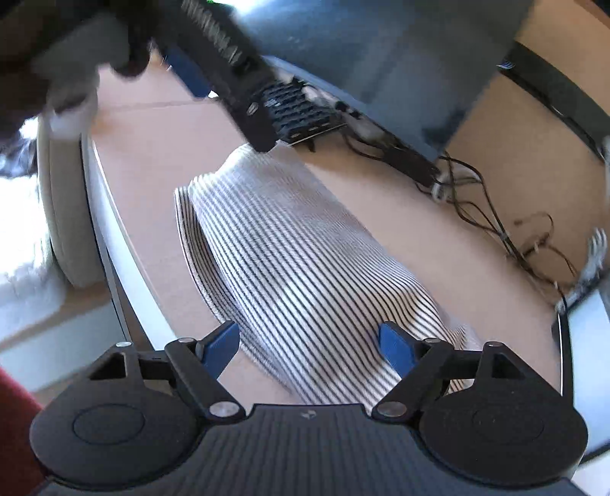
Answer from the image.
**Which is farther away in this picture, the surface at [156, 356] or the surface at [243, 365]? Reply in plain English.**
Of the surface at [156, 356] and the surface at [243, 365], the one farther from the camera is the surface at [243, 365].

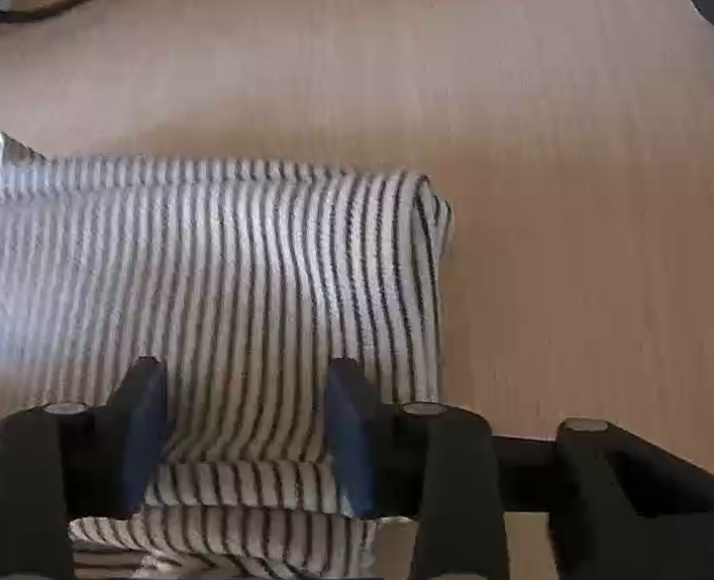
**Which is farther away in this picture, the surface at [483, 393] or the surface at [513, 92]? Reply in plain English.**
Of the surface at [483, 393] and the surface at [513, 92], the one farther from the camera is the surface at [513, 92].

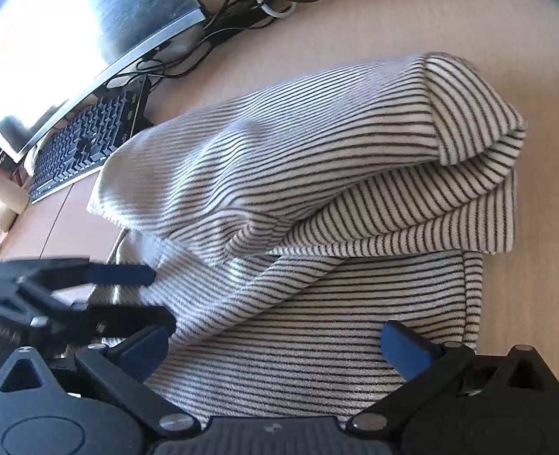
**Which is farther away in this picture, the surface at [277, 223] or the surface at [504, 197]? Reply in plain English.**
Of the surface at [277, 223] and the surface at [504, 197], the one farther from the camera is the surface at [277, 223].

